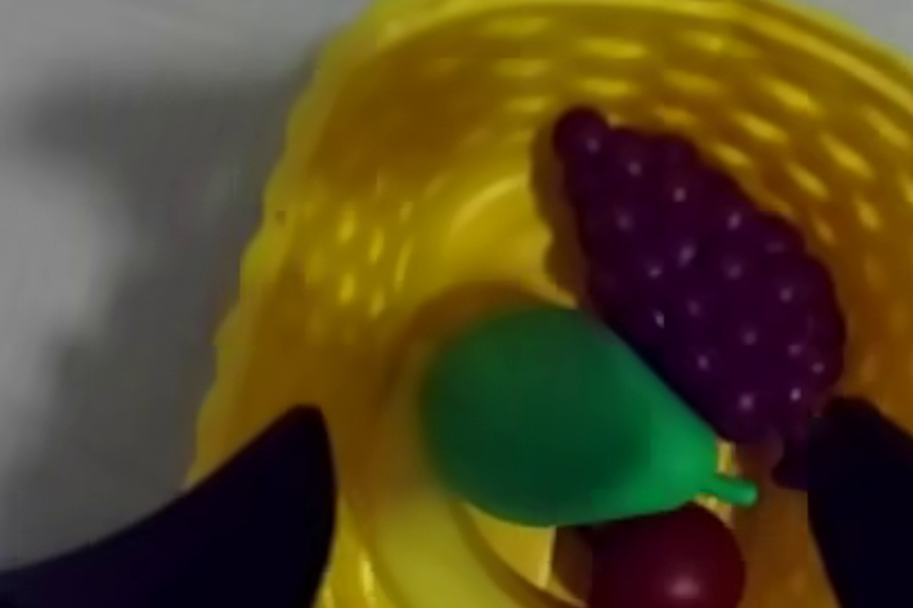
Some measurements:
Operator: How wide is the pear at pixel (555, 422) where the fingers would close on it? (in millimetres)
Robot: About 79 millimetres
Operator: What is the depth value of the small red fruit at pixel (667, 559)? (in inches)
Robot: About 9.4 inches
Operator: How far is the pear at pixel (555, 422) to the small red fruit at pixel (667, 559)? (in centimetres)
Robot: About 5.5 centimetres
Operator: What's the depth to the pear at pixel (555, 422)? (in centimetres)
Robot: About 23.3 centimetres
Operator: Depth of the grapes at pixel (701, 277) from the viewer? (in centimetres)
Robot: About 25.1 centimetres
